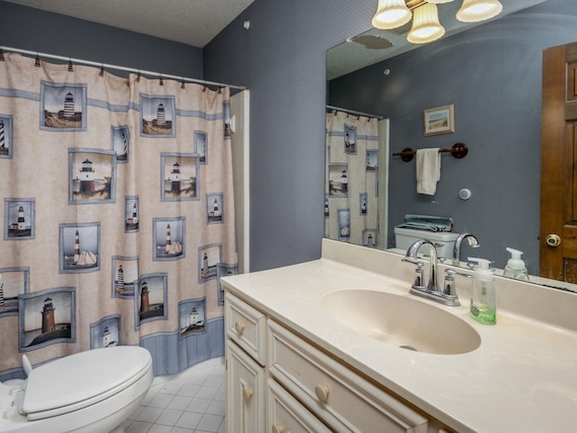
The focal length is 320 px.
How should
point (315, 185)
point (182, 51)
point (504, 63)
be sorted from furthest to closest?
point (182, 51) > point (315, 185) > point (504, 63)

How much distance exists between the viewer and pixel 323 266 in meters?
1.43

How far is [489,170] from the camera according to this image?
0.95 metres

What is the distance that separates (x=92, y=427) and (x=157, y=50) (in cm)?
250

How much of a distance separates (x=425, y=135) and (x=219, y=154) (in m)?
1.40

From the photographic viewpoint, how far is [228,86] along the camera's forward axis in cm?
209

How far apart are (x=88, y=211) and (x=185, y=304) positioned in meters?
0.79

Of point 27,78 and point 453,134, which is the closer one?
point 453,134

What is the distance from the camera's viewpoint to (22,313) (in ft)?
5.48

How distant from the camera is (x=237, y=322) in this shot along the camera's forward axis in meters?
1.14

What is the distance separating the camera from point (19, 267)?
1.65 meters

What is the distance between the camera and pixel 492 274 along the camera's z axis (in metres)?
0.82

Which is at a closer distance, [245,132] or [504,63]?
[504,63]

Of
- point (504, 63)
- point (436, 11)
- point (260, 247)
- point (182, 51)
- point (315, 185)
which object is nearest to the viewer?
point (504, 63)

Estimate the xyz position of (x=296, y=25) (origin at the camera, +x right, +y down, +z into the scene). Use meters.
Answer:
(0.04, -0.98, 1.64)

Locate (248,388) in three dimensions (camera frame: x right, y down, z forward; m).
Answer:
(-0.13, 0.59, 1.10)

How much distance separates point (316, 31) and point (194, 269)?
1547mm

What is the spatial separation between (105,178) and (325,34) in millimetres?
1387

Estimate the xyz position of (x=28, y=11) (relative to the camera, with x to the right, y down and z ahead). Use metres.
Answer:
(-1.67, -1.32, 2.12)

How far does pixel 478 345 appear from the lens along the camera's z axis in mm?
756

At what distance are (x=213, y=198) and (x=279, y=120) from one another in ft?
2.29

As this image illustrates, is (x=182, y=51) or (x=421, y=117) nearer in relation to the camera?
(x=421, y=117)

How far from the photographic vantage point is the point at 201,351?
7.09 feet
